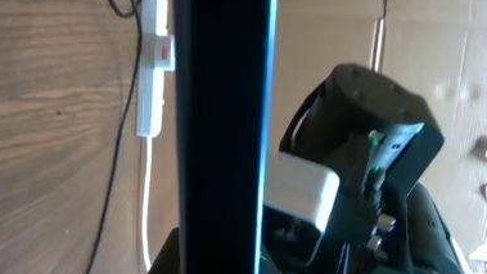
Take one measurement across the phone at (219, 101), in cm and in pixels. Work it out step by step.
True size ≈ 1.1 cm
Opposite edges: (177, 101), (269, 101)
Apparent size = 269 − 177 = 92 px
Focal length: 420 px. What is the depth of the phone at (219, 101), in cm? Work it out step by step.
Depth = focal length × true size / apparent size = 420 × 1.1 / 92 = 5.0 cm
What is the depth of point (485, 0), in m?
0.916
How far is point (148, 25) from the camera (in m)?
0.588
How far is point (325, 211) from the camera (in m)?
0.148
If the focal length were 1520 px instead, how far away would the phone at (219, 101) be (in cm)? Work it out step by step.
Depth = focal length × true size / apparent size = 1520 × 1.1 / 92 = 18.2 cm
